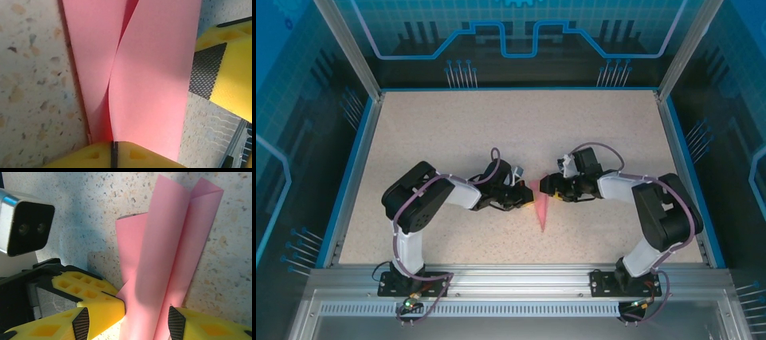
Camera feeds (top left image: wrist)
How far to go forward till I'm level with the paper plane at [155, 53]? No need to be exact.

1 inch

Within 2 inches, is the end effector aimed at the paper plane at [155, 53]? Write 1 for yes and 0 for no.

1

